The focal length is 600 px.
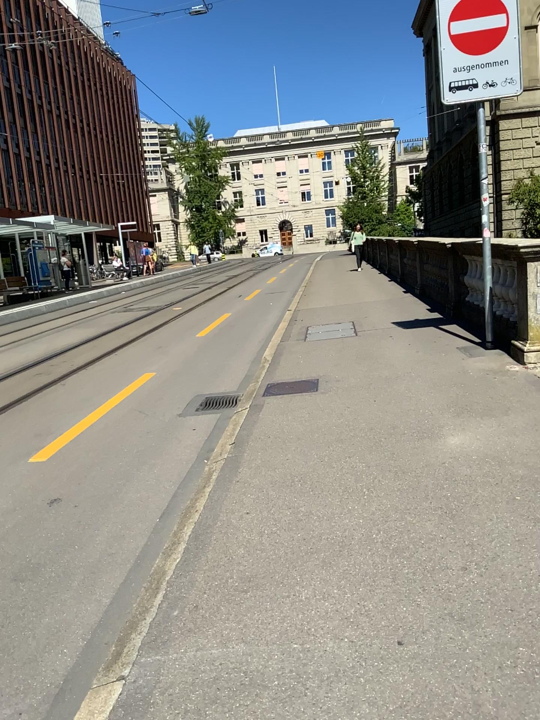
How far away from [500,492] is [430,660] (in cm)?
130

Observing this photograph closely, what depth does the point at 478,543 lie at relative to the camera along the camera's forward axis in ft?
8.39

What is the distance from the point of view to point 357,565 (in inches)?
98.6

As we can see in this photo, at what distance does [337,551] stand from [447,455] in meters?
1.19

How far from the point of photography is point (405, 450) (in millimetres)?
3693

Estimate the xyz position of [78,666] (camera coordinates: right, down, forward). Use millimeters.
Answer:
(-703, 1129, 2193)

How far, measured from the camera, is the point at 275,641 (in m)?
2.11

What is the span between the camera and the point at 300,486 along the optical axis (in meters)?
3.37

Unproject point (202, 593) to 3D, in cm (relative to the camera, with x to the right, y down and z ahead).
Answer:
(-28, 97, 247)

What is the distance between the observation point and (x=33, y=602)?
2703 mm

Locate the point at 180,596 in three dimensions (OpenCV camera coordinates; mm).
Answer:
(-378, 988, 2486)

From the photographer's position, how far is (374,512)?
294cm

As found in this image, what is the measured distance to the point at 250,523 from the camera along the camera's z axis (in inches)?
119

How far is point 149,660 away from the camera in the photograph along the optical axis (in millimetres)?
2104

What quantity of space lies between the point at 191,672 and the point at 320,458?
6.22ft
